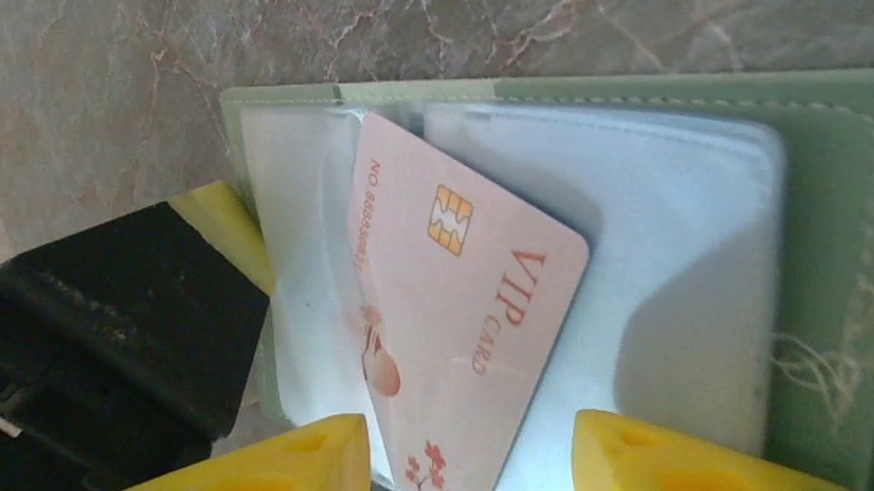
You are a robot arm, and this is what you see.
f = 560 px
The sage-green soft folding card holder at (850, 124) is positioned to the gripper's right.
The pink credit card sits three centimetres from the gripper's fingertips.
The camera depth at the sage-green soft folding card holder is seven centimetres.
Seen from the hand camera, aiming at the sage-green soft folding card holder calls for a shift up.
